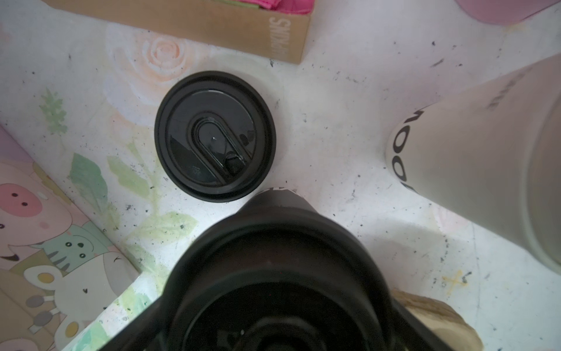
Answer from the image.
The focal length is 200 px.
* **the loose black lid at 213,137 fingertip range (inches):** 4.0
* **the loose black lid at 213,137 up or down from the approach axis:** up
